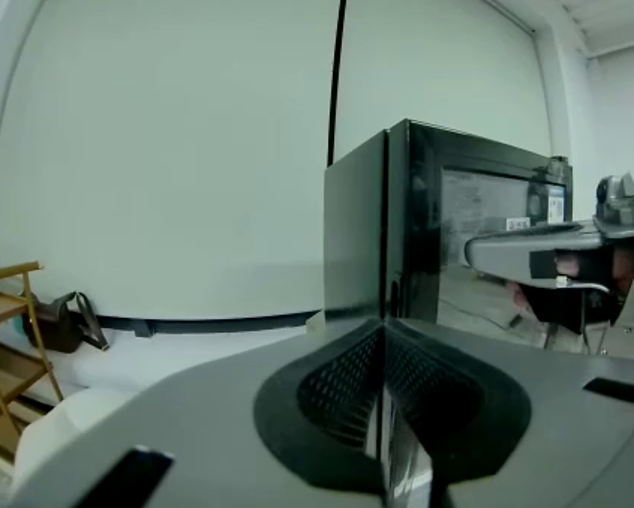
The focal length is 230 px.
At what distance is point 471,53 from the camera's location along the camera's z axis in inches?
31.09

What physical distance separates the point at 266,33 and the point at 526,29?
2096mm

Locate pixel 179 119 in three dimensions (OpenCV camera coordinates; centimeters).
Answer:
(-53.6, -46.1, 72.0)

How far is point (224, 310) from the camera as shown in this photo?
92.8 cm

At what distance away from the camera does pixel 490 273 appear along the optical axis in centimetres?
14.4

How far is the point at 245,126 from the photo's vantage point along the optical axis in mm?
769

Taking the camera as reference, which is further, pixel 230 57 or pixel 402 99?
pixel 402 99

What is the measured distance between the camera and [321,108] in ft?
2.614

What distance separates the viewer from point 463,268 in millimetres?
204

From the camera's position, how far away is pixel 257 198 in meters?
0.844

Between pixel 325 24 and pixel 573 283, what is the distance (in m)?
1.186

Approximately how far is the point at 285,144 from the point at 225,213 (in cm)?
34.0

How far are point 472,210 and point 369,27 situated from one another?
1146 mm

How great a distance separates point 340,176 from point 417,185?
0.207 meters

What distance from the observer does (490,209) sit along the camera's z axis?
0.200 m

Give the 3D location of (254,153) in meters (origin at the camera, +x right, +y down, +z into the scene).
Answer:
(-0.247, -0.361, 0.801)

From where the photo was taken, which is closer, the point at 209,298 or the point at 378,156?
the point at 378,156

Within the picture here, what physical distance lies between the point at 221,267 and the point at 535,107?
2.217m

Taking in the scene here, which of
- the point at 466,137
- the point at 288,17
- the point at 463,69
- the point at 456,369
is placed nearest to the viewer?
the point at 456,369

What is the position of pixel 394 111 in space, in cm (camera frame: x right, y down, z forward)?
(33.1, -64.6, 85.1)

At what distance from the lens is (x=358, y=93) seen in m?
0.814

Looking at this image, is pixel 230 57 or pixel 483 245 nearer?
pixel 483 245

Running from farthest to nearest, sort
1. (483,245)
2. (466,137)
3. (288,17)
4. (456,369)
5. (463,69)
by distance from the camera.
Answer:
(463,69), (288,17), (466,137), (483,245), (456,369)
